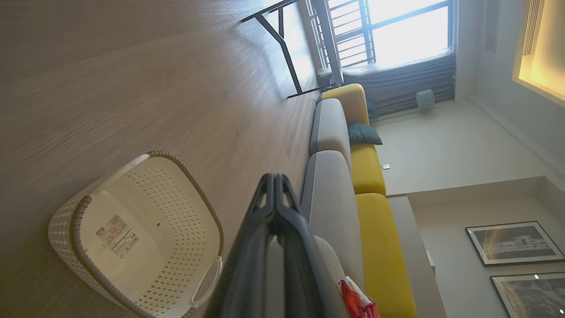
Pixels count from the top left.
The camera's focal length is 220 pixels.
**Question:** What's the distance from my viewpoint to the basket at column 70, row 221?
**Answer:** roughly 0.9 feet

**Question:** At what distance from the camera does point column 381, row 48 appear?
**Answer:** roughly 11.2 feet

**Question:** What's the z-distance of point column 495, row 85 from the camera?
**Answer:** roughly 8.8 feet

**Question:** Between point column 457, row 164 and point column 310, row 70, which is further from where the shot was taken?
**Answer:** point column 310, row 70

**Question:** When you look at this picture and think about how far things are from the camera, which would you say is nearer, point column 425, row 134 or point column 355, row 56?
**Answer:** point column 425, row 134

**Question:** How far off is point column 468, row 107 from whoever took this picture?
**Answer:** roughly 10.3 feet

